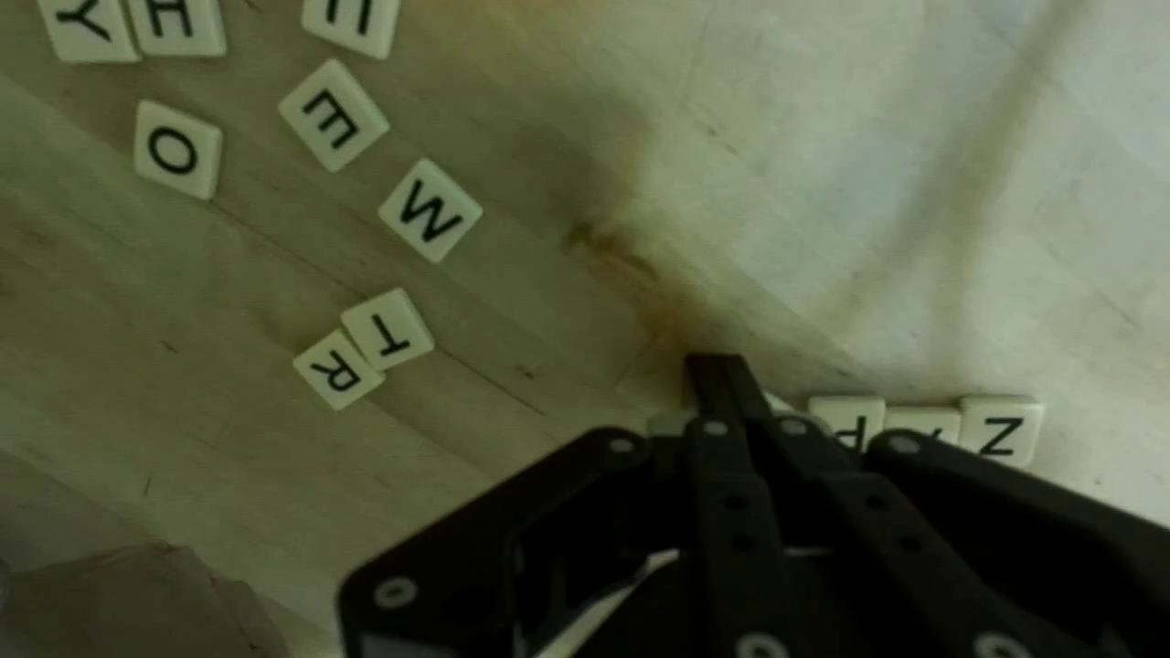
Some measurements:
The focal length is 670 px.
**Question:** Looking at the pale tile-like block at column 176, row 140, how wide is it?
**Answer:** about 2.1 cm

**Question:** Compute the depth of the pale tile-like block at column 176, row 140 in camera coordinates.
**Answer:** about 15.9 cm

